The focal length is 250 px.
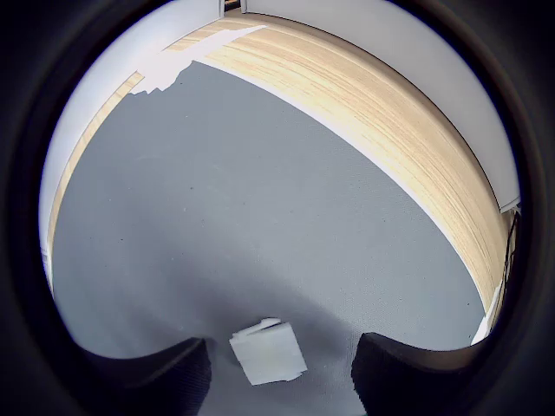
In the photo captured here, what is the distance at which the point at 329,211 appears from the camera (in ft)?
0.331

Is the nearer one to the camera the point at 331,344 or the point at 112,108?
the point at 331,344

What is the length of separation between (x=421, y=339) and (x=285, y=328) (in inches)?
3.11

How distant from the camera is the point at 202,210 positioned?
0.325 feet

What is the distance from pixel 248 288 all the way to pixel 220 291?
11mm

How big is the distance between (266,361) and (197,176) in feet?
0.276

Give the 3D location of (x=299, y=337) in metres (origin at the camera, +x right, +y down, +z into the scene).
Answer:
(0.008, 0.050, 0.088)

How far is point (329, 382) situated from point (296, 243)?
0.233ft

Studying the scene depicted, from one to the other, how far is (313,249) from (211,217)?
0.043 metres

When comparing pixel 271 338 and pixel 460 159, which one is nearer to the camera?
pixel 271 338

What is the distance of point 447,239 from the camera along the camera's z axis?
0.328ft

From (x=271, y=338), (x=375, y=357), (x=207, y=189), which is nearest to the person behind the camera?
(x=375, y=357)

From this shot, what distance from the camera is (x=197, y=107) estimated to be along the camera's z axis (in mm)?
112

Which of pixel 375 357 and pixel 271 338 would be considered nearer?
pixel 375 357

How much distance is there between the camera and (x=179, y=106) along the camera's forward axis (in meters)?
0.112

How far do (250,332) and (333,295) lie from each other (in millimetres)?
36

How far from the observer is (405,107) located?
0.392 feet

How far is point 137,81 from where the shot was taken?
120mm

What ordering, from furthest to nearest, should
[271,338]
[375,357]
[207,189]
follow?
[207,189], [271,338], [375,357]

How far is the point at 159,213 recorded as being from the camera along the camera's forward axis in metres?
0.098

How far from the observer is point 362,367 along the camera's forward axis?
6.7cm

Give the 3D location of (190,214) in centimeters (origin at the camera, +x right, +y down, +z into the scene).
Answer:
(-3.8, 0.0, 9.8)

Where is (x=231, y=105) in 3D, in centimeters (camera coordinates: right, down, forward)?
(-2.5, -5.6, 11.2)
